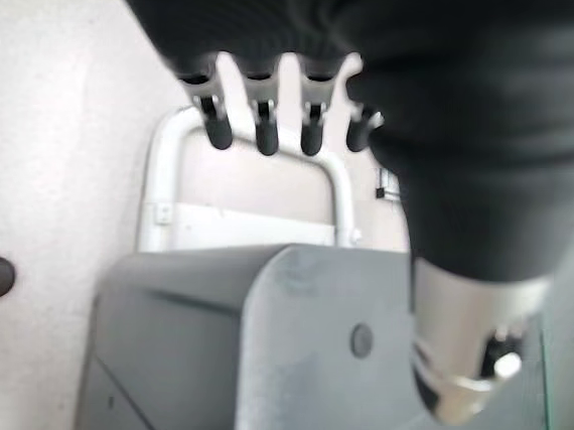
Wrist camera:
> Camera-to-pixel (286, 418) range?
0.156m
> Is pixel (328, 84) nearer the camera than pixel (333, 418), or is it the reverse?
pixel (328, 84)
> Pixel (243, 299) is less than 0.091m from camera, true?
no
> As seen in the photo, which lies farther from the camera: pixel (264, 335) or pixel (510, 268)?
pixel (264, 335)
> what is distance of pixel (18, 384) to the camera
0.422m
